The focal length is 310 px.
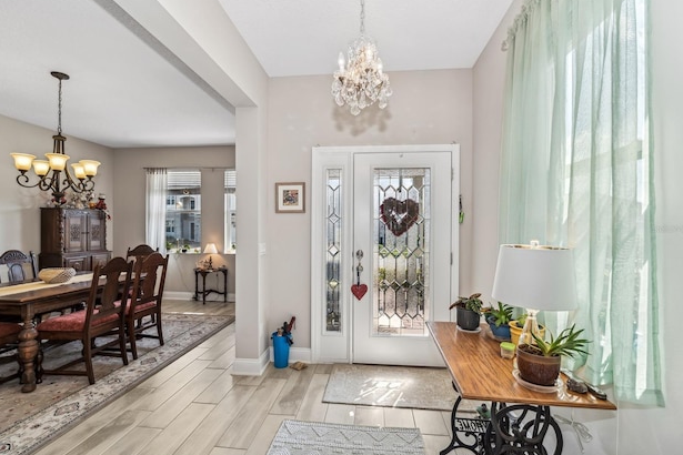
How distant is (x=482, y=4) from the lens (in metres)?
2.20

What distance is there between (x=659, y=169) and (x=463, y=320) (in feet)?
4.15

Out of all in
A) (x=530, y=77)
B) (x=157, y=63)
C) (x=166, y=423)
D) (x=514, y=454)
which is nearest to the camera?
(x=514, y=454)

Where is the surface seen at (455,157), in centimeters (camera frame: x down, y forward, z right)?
(-68, 302, 111)

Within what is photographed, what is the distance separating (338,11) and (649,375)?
2576 mm

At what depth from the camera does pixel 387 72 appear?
122 inches

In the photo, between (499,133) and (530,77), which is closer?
(530,77)

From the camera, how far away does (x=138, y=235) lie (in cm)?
604

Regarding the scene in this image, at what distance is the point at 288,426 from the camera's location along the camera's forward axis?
7.00 feet

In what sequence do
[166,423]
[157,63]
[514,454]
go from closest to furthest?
[514,454], [166,423], [157,63]

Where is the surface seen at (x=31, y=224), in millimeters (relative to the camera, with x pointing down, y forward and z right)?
(-42, 4625, -4706)

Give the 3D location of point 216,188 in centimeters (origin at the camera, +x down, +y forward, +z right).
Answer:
(-75, 587, -240)

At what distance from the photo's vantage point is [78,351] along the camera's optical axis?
11.3ft

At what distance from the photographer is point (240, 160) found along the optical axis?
295cm

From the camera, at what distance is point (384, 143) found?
3095 mm

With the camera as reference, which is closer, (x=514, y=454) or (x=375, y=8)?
(x=514, y=454)

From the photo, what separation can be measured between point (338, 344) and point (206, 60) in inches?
106

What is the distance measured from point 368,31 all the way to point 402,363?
9.87 feet

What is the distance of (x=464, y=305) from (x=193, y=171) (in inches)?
220

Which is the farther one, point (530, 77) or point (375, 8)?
point (375, 8)

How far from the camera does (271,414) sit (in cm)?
229

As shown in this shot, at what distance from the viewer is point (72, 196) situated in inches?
198

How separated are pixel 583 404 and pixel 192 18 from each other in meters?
2.66
